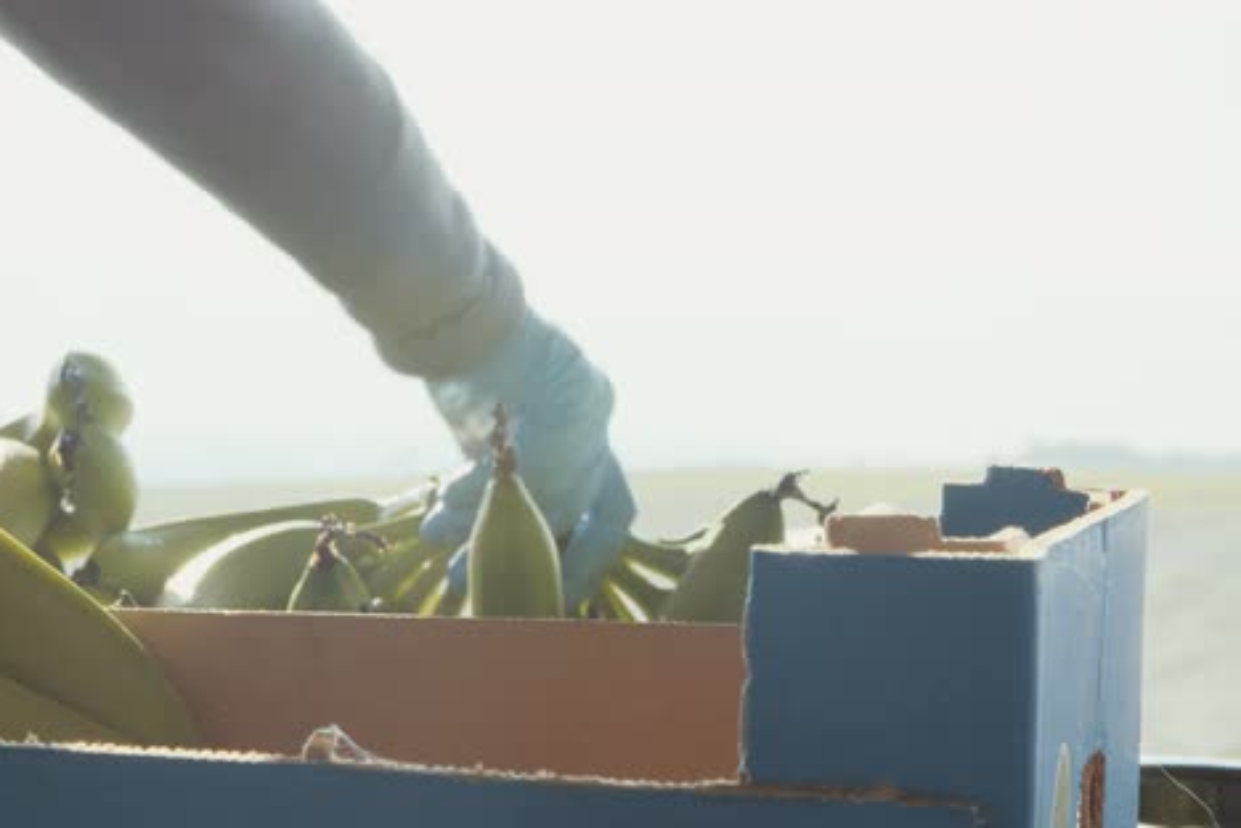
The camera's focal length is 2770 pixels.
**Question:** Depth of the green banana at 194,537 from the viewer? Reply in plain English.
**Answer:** I'd estimate 1.44 metres.

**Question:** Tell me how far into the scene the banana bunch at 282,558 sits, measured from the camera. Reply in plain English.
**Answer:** I'd estimate 1.34 metres.

